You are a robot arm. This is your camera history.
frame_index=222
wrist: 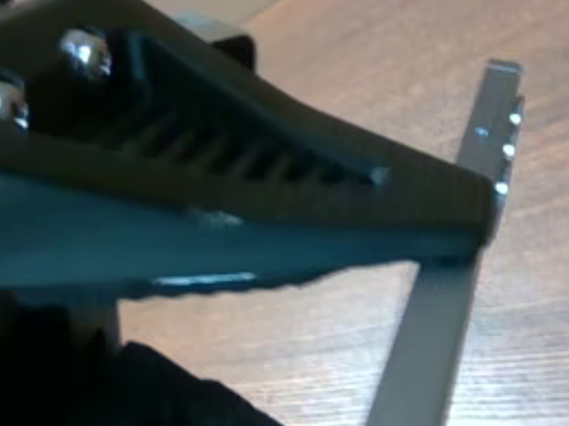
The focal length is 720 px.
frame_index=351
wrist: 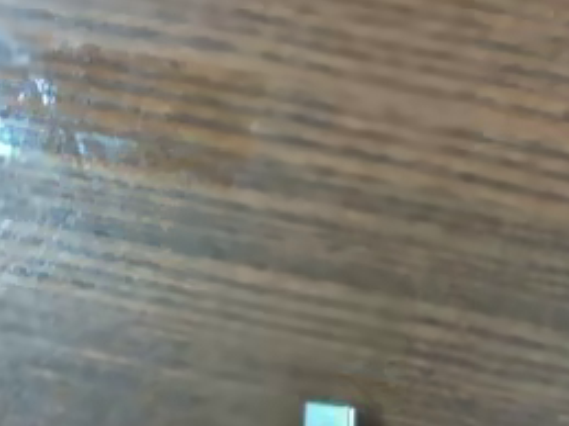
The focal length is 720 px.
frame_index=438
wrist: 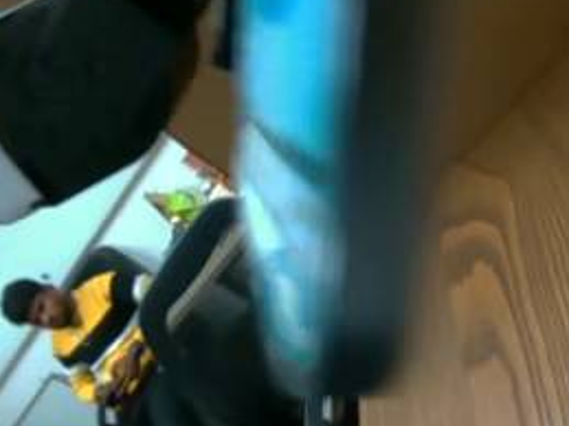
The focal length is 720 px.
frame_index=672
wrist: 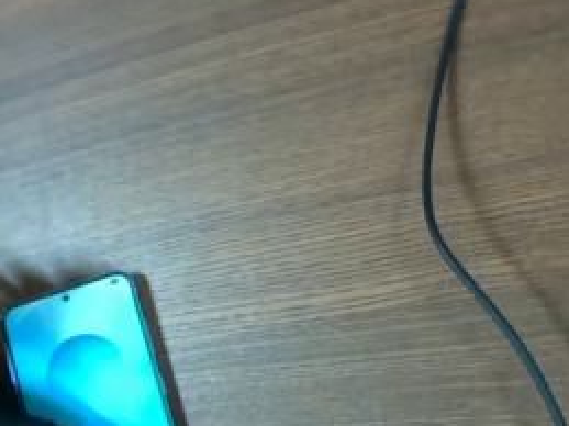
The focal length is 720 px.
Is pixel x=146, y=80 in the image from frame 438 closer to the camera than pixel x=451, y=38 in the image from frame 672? Yes
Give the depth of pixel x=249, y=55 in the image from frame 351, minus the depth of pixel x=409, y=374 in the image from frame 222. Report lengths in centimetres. 2.3 cm
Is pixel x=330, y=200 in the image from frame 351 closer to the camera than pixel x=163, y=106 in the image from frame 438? Yes
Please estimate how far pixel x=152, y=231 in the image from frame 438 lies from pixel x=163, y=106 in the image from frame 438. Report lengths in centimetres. Approx. 251.8 cm
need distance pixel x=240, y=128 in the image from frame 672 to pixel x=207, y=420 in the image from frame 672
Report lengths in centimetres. Approx. 14.5 cm
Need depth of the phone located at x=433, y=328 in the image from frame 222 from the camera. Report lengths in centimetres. Approx. 8.8 cm
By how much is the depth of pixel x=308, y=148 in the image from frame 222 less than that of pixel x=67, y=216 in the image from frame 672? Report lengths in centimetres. 29.0 cm
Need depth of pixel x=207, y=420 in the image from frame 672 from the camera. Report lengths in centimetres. Approx. 34.1 cm
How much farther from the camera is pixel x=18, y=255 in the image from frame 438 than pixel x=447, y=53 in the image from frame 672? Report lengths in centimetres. 253.3 cm
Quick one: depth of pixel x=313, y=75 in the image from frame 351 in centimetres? Approx. 10.5 cm
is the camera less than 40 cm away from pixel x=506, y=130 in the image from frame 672 Yes
